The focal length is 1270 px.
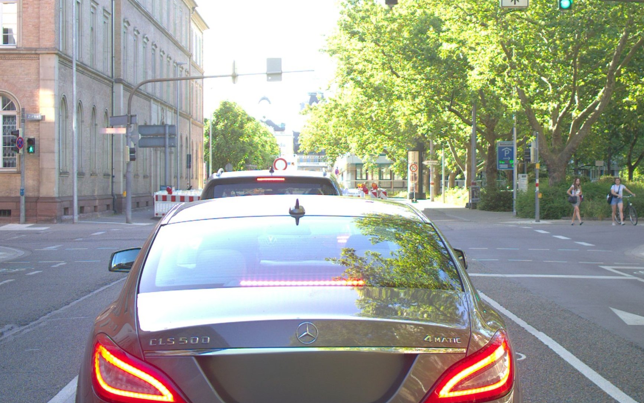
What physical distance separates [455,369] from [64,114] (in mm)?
40997

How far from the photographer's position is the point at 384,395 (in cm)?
458

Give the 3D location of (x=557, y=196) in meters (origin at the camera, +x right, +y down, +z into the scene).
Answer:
(9.50, -0.20, 51.37)

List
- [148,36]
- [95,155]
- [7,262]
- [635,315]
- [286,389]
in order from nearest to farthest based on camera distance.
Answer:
[286,389]
[635,315]
[7,262]
[95,155]
[148,36]

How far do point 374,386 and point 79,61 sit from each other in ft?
142

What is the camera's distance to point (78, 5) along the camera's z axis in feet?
154

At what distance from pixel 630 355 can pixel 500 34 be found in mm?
39708

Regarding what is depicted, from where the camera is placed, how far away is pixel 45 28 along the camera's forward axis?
4435cm

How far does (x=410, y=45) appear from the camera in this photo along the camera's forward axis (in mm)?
71104

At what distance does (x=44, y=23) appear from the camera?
145 feet

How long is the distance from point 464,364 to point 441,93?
73.2 m

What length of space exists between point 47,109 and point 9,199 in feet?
11.0

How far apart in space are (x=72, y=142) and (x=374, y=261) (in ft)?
137

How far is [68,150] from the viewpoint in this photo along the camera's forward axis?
4447cm

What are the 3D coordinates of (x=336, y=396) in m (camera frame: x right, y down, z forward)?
(0.05, 0.69, 4.56)

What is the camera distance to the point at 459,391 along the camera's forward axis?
4630 mm

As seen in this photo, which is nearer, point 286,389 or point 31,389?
point 286,389

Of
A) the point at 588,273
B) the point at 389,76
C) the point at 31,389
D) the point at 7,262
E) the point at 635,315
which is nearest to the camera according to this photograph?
the point at 31,389

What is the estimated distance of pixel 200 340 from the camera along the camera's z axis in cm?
456

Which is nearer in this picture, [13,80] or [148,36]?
[13,80]

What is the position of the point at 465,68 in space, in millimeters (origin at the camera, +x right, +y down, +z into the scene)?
(7419, -6796, 65503)

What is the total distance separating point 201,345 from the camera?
457cm

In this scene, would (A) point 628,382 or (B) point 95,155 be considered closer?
(A) point 628,382
